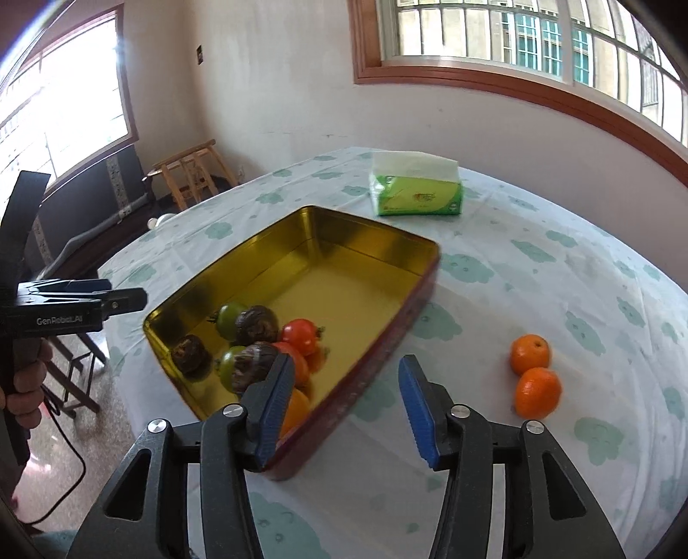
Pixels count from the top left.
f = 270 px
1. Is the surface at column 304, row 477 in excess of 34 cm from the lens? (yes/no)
no
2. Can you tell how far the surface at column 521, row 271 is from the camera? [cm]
27.2 cm
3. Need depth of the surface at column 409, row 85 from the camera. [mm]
683 mm
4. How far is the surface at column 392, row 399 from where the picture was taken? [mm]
181 mm
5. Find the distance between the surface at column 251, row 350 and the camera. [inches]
6.1 in
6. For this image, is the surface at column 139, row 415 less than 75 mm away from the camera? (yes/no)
no
